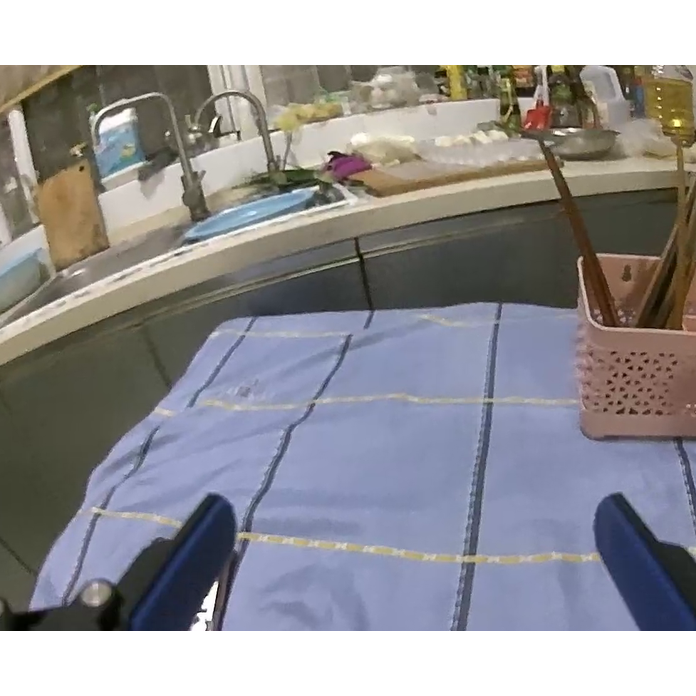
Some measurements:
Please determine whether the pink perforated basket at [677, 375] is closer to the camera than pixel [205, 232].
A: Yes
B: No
A
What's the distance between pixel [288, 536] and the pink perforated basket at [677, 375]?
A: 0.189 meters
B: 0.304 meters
B
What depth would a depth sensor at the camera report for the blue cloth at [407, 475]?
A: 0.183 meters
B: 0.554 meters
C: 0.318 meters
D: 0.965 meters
C
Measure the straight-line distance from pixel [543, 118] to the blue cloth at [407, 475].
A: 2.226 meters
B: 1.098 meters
B
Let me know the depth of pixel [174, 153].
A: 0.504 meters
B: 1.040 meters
B
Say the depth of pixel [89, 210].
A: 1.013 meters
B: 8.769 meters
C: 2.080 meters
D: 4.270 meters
A
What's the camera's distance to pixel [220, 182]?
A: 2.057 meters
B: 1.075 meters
B
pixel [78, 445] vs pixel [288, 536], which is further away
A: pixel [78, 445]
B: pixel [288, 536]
A
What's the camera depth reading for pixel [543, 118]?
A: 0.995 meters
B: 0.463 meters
A
